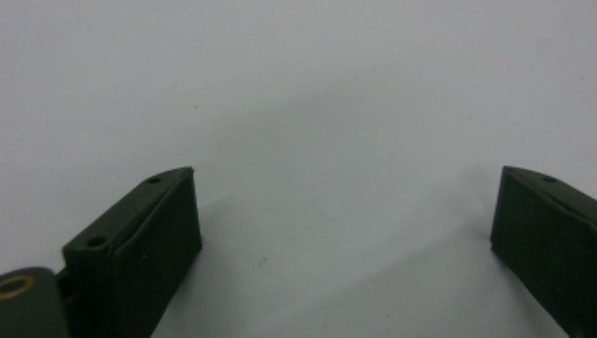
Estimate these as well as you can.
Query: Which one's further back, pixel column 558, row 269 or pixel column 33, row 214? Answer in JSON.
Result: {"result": "pixel column 33, row 214"}
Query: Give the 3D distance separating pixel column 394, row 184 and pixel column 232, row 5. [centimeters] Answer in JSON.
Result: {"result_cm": 10.7}
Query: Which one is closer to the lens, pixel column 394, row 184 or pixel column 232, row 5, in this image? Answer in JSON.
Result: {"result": "pixel column 394, row 184"}
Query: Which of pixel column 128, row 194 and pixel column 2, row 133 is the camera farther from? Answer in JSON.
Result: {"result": "pixel column 2, row 133"}
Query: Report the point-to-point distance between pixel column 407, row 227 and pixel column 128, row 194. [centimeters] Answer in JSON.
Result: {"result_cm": 8.1}
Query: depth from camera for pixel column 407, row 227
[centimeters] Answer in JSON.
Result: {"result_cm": 11.3}
